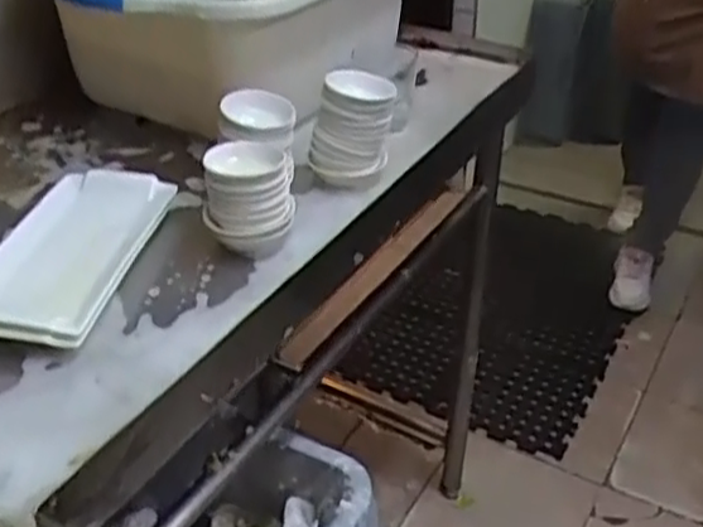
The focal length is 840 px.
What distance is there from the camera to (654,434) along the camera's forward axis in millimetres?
1714

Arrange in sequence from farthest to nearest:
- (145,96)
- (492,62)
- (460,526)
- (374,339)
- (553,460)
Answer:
1. (374,339)
2. (553,460)
3. (460,526)
4. (492,62)
5. (145,96)

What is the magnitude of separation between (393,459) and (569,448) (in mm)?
386

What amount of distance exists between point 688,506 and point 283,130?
1.225 metres

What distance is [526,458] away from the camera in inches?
69.23

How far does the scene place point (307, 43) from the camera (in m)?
1.010

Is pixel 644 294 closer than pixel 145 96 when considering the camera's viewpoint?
No

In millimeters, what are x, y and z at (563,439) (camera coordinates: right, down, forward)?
(455, 378, 1799)

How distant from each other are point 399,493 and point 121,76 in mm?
1041

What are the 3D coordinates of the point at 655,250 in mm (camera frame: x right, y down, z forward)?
(828, -36, 2278)

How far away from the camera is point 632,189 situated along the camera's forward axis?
2404 millimetres

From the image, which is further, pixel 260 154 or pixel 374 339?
pixel 374 339

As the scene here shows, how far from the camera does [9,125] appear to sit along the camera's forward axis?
1.061m

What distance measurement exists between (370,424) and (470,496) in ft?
0.894

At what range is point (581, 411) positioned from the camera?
186.0 centimetres

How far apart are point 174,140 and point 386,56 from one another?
0.943ft

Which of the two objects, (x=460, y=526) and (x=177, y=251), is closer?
(x=177, y=251)

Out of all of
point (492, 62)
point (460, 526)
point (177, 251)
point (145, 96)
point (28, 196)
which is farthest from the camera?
point (460, 526)

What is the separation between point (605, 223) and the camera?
2.476m

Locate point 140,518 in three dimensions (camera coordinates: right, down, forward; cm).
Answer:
(-27.2, 33.0, 108.5)

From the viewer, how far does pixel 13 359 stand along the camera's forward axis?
0.696 meters

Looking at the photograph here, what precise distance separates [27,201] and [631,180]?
73.11 inches

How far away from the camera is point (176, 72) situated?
91.9 centimetres
